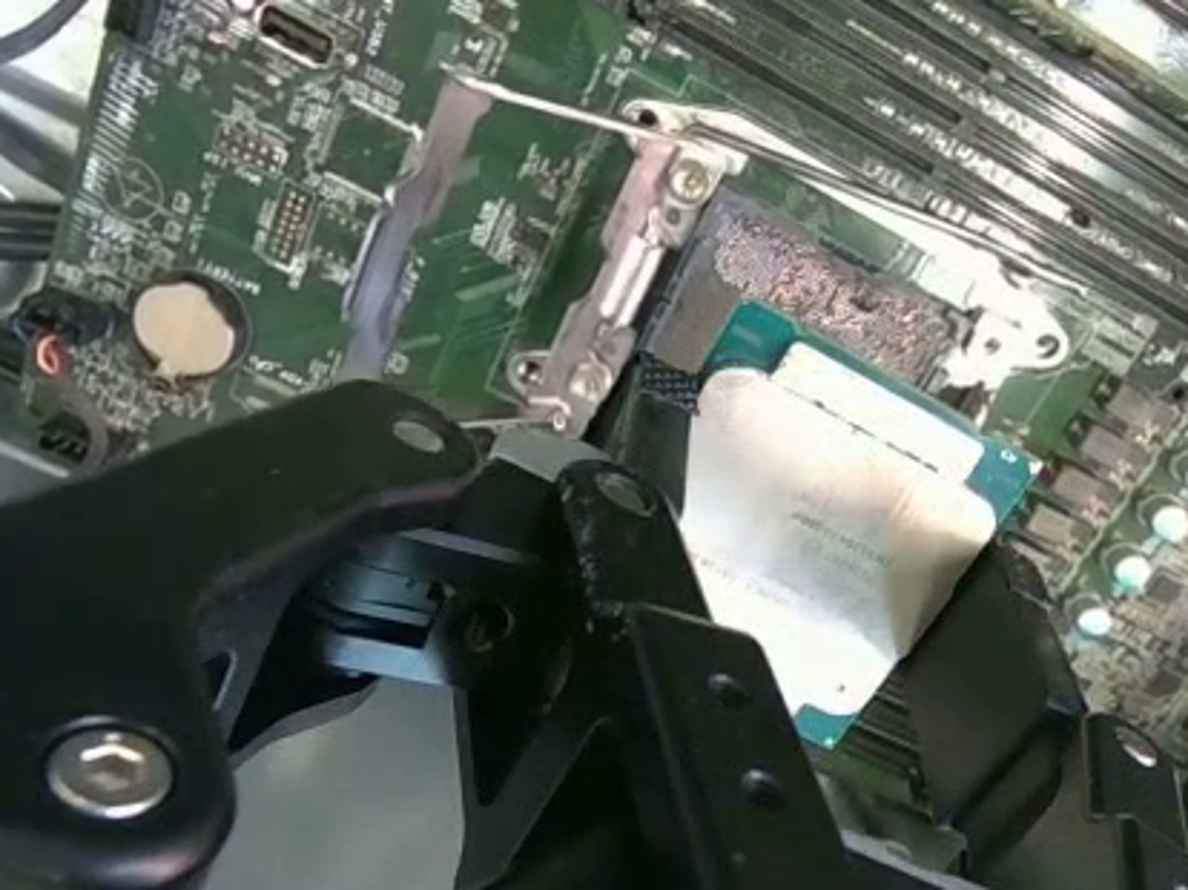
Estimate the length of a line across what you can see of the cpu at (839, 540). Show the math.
Real size: about 4.3 cm
Opposite edges: (688, 429), (937, 613)
Size in pixels = sqrt((937 - 688)^2 + (613 - 429)^2) = 310 px
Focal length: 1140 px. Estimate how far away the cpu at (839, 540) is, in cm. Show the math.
Distance = focal length * real size / size in pixels = 1140 * 4.3 / 310 = 15.8 cm
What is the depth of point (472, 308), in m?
0.237
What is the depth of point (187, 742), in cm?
6.7
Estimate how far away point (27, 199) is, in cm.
24.0
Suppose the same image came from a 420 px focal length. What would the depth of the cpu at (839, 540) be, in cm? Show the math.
Distance = focal length * real size / size in pixels = 420 * 4.3 / 310 = 5.8 cm
